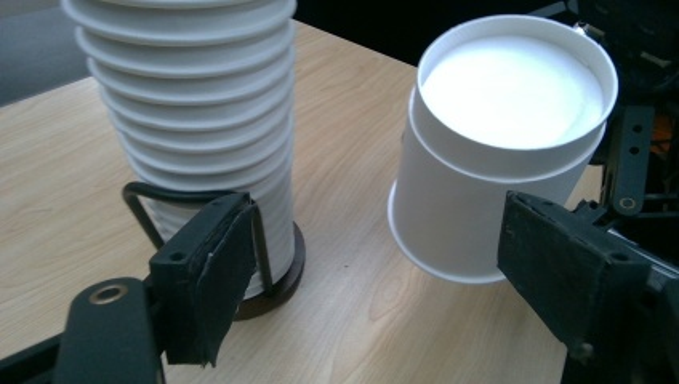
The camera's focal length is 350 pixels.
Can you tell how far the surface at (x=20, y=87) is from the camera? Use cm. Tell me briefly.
The camera depth at the surface at (x=20, y=87) is 141.8cm.
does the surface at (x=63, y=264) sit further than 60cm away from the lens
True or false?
false
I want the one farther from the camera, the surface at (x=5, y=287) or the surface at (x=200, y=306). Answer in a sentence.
Given the surface at (x=5, y=287) and the surface at (x=200, y=306), the farther one from the lens is the surface at (x=5, y=287).
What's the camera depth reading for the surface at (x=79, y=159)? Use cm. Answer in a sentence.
The surface at (x=79, y=159) has a depth from the camera of 34.8cm.
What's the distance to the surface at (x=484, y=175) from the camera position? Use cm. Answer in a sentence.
Along the camera's viewing axis, the surface at (x=484, y=175) is 12.6cm out.
